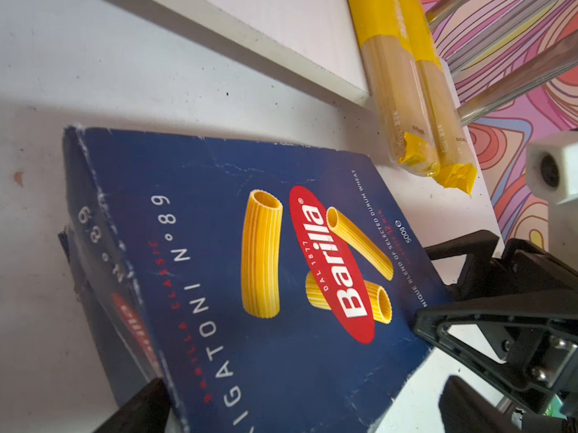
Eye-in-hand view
For the TCP to reach the rigatoni box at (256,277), what translation is needed in the TCP frame?
left 0.7 inches, up 0.9 inches and forward 1.4 inches
